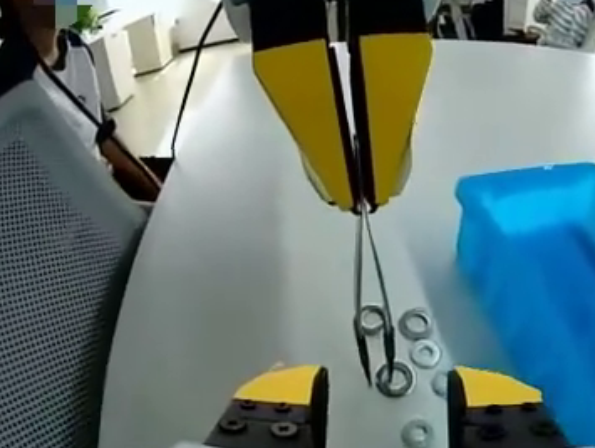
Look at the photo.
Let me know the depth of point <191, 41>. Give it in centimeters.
Depth: 391.1 centimeters.
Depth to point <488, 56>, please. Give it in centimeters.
53.4 centimeters from the camera.
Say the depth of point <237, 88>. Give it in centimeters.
Looks like 50.0 centimeters.
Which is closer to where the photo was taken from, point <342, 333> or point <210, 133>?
point <342, 333>
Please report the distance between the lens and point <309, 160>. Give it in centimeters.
Roughly 8.9 centimeters from the viewpoint.
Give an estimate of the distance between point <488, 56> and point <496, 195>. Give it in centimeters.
Looks like 51.3 centimeters.
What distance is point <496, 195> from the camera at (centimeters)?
It's roughly 18.3 centimeters from the lens.
